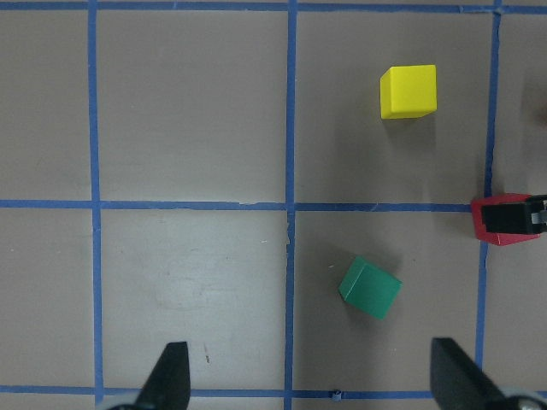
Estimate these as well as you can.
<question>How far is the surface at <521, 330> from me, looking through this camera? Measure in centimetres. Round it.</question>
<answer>Maybe 50 centimetres.</answer>
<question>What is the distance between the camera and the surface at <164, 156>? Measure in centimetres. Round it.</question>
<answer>I'd say 48 centimetres.</answer>
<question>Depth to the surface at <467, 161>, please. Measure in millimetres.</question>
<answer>Its depth is about 482 millimetres.</answer>
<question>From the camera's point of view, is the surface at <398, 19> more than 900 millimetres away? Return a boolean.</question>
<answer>false</answer>
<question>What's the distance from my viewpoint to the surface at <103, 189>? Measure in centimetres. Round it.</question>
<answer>Roughly 49 centimetres from the viewpoint.</answer>
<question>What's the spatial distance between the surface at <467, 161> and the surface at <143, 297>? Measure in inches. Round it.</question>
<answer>17 inches</answer>
